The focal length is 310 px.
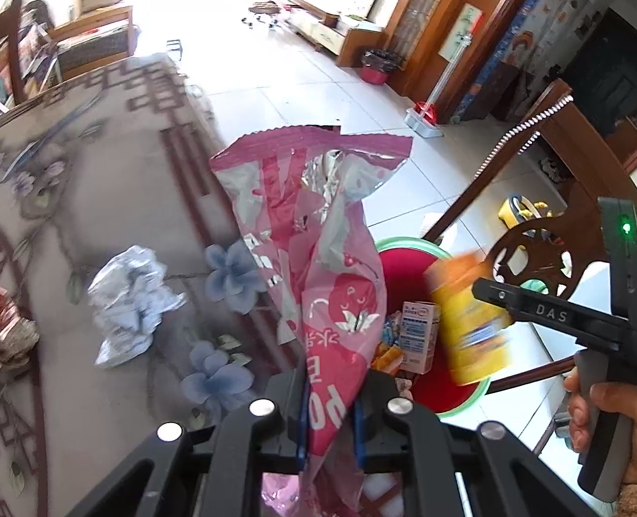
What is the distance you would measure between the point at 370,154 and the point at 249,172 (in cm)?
4.3

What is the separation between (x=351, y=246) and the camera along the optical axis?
0.321 ft

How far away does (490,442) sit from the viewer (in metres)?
0.056

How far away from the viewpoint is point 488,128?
7.425 feet

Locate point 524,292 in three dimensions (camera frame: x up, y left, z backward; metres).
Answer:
(-0.020, -0.129, -0.158)

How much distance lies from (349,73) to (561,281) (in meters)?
2.260

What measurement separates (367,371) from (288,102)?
1.863m

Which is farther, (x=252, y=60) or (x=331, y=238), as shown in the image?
(x=252, y=60)

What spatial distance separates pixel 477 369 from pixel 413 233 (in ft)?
3.806

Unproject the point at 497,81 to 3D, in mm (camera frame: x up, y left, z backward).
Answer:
(1421, -1379, -1795)

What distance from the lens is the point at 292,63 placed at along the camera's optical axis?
1.977 metres

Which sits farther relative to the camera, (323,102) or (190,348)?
(323,102)

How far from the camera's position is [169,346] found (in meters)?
0.199

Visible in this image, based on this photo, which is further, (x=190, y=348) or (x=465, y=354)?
(x=465, y=354)

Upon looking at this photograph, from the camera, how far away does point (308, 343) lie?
90 millimetres

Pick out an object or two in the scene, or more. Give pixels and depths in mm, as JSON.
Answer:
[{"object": "red bin", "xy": [410, 268], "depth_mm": 432}, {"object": "blurred yellow drink carton", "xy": [472, 323], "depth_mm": 261}, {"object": "pink snack bag", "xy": [323, 278], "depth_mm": 96}, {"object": "crumpled white paper", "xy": [133, 303], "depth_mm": 163}, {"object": "small white carton", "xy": [417, 330], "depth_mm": 437}, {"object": "flowered tablecloth", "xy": [88, 169], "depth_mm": 255}]

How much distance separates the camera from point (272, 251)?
3.94 inches

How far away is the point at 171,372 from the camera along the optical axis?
190 mm
